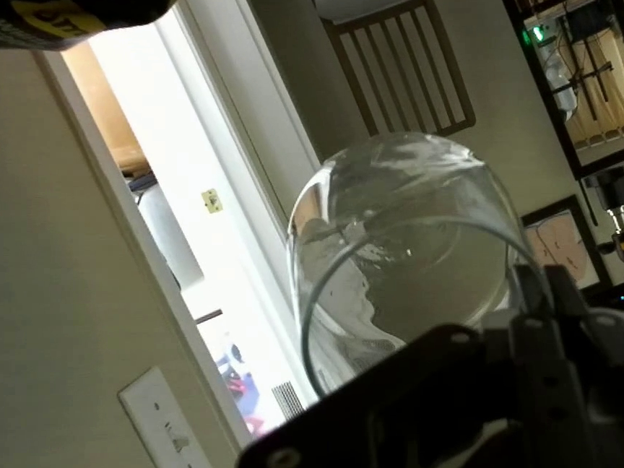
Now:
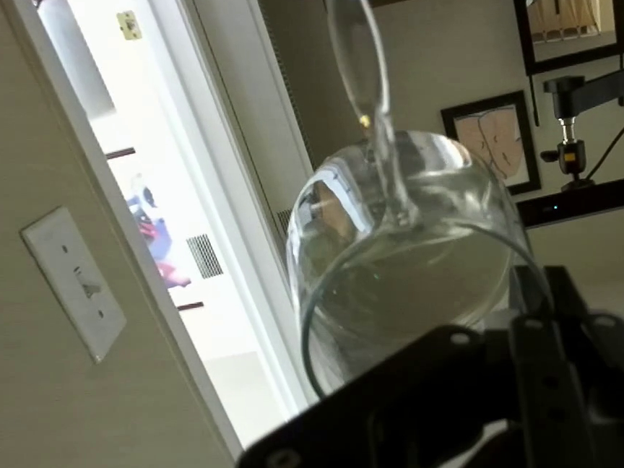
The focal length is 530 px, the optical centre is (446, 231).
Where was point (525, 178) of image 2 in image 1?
[595, 279]
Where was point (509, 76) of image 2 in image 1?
[559, 183]
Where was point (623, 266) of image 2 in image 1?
out of view
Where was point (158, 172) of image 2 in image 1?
[242, 327]
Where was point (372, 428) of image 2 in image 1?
on the gripper
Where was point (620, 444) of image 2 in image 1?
on the gripper
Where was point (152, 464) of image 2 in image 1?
out of view
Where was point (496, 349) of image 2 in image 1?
on the gripper
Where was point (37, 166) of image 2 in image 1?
[133, 331]
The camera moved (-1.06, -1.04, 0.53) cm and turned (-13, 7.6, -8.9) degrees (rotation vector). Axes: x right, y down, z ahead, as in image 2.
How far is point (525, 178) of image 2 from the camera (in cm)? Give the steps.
In image 1: (595, 279)
Lens distortion: small
Corrected for the turn = (595, 279) rotated by (13, -7.6, 8.9) degrees = (522, 175)
Shift in x = 522 - 525 = -3 px, too small to triangulate
Estimated depth ~ 198.1 cm
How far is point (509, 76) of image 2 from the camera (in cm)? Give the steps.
In image 1: (559, 183)
Lens distortion: small
Corrected for the turn = (559, 183) rotated by (13, -7.6, 8.9) degrees = (506, 73)
Shift in x = 506 - 509 = -3 px, too small to triangulate
Estimated depth ~ 182.8 cm
